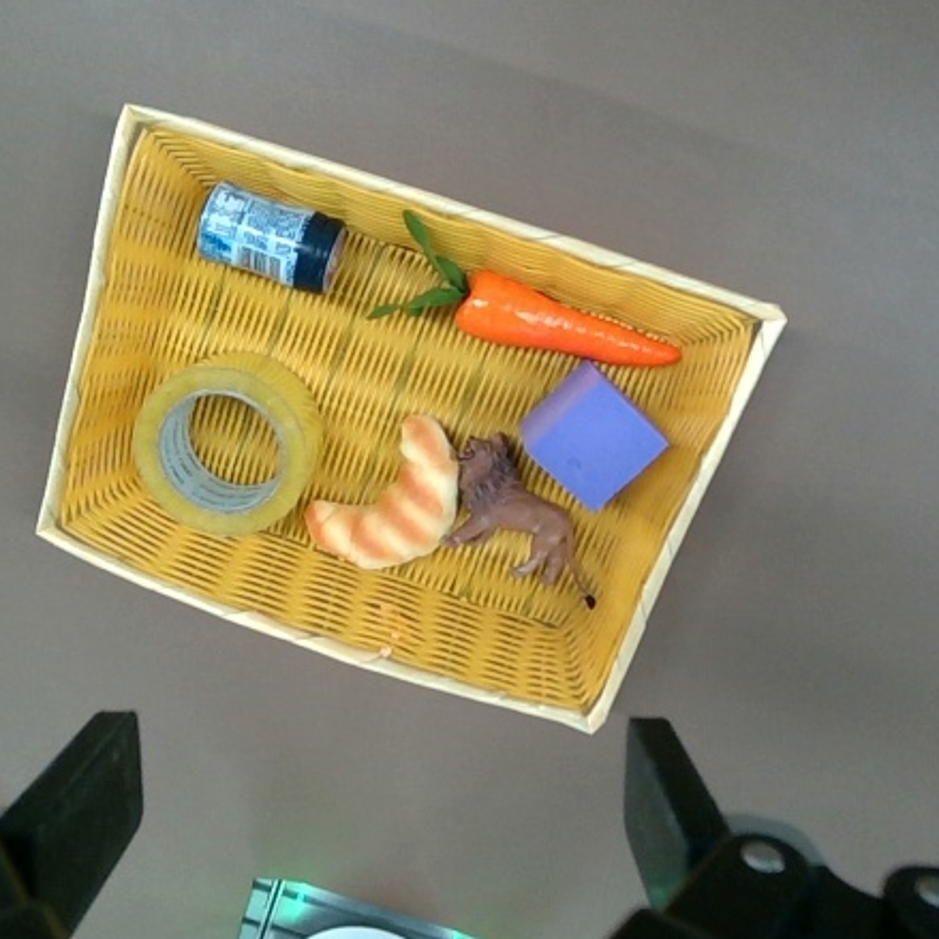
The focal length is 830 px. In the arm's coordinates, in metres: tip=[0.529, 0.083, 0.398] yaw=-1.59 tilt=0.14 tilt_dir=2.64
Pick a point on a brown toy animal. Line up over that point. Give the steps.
Brown toy animal: pixel (495, 495)
Going straight down, the gripper lands at: (463, 380)
Offset right in the image ≈ 0.021 m
Offset up in the image ≈ -0.070 m
Image right, in the arm's axes = (cos(yaw), sin(yaw)) = (cos(-1.59), sin(-1.59)) = (-0.019, -1.000)
Image up, in the arm's axes = (-sin(yaw), cos(yaw)) = (1.000, -0.019)
Move = offset right × image right + offset up × image up = 0.021 × (-0.019, -1.000) + (-0.070) × (1.000, -0.019) = (-0.070, -0.020) m
Target = tip + move = (0.529, 0.083) + (-0.070, -0.020) = (0.459, 0.063) m
Length of the move = √((-0.070)² + (-0.020)²) = 0.073 m
Lined up already (within 0.02 m)? 0.073 ≥ 0.02, so no
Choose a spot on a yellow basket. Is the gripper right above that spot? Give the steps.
Yellow basket: pixel (448, 623)
Going straight down, the gripper lands at: (463, 380)
Offset right in the image ≈ -0.011 m
Offset up in the image ≈ -0.164 m
Image right, in the arm's axes = (cos(yaw), sin(yaw)) = (cos(-1.59), sin(-1.59)) = (-0.019, -1.000)
Image up, in the arm's axes = (-sin(yaw), cos(yaw)) = (1.000, -0.019)
Move = offset right × image right + offset up × image up = -0.011 × (-0.019, -1.000) + (-0.164) × (1.000, -0.019) = (-0.164, 0.014) m
Target = tip + move = (0.529, 0.083) + (-0.164, 0.014) = (0.365, 0.097) m
Length of the move = √((-0.164)² + 0.014²) = 0.165 m
Lined up (within 0.02 m)? 0.165 ≥ 0.02, so no
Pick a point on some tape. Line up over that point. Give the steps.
Tape: pixel (214, 505)
Going straight down, the gripper lands at: (463, 380)
Offset right in the image ≈ -0.160 m
Offset up in the image ≈ -0.073 m
Image right, in the arm's axes = (cos(yaw), sin(yaw)) = (cos(-1.59), sin(-1.59)) = (-0.019, -1.000)
Image up, in the arm's axes = (-sin(yaw), cos(yaw)) = (1.000, -0.019)
Move = offset right × image right + offset up × image up = -0.160 × (-0.019, -1.000) + (-0.073) × (1.000, -0.019) = (-0.070, 0.161) m
Target = tip + move = (0.529, 0.083) + (-0.070, 0.161) = (0.459, 0.244) m
Length of the move = √((-0.070)² + 0.161²) = 0.176 m
Lined up already (within 0.02 m)? 0.176 ≥ 0.02, so no
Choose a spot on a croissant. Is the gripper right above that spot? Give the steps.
Croissant: pixel (394, 529)
Going straight down, the gripper lands at: (463, 380)
Offset right in the image ≈ -0.044 m
Offset up in the image ≈ -0.092 m
Image right, in the arm's axes = (cos(yaw), sin(yaw)) = (cos(-1.59), sin(-1.59)) = (-0.019, -1.000)
Image up, in the arm's axes = (-sin(yaw), cos(yaw)) = (1.000, -0.019)
Move = offset right × image right + offset up × image up = -0.044 × (-0.019, -1.000) + (-0.092) × (1.000, -0.019) = (-0.091, 0.046) m
Target = tip + move = (0.529, 0.083) + (-0.091, 0.046) = (0.438, 0.129) m
Length of the move = √((-0.091)² + 0.046²) = 0.102 m
Lined up (within 0.02 m)? 0.102 ≥ 0.02, so no
